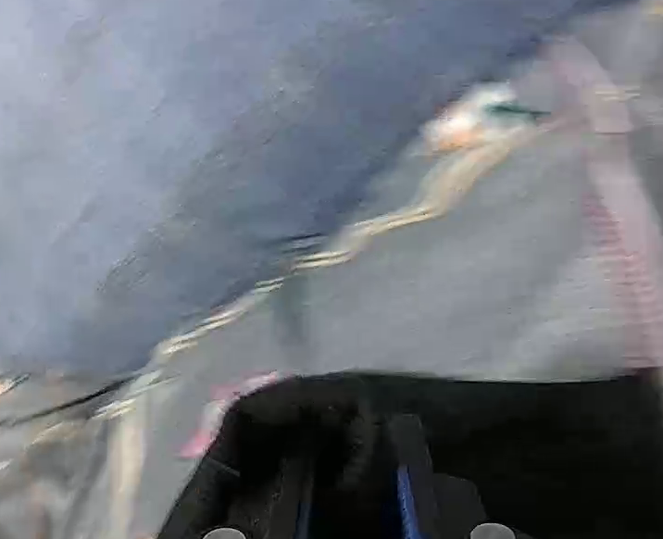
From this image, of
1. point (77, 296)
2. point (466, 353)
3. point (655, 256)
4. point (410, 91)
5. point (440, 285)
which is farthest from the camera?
point (77, 296)

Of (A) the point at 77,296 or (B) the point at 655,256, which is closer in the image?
(B) the point at 655,256

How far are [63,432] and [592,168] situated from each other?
1.883 ft

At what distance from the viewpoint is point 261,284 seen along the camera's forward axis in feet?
1.478

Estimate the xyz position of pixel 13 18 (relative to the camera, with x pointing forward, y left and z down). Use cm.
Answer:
(41.0, 28.1, -22.2)

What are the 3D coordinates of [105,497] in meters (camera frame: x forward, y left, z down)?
(0.435, 0.196, 0.195)

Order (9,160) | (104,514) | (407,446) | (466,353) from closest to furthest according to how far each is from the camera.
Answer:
(407,446)
(466,353)
(104,514)
(9,160)

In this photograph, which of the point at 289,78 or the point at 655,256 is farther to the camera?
the point at 289,78

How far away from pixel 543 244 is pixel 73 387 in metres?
0.561

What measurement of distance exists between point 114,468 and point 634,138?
45.9cm

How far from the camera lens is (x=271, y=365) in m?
0.346

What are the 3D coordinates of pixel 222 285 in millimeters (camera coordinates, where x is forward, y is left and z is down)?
(504, 97, 14)

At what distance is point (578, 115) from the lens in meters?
0.252

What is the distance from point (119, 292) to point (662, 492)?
19.70 inches

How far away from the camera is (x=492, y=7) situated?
32.3cm

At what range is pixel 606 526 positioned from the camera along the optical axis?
120mm

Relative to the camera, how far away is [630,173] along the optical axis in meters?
0.185

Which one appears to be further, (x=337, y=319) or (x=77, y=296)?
(x=77, y=296)

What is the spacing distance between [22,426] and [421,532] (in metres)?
0.625

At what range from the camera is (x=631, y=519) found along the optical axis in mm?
120

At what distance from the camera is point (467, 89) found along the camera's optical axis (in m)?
0.361

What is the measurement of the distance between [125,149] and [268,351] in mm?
215

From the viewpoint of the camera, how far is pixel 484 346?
0.216 metres
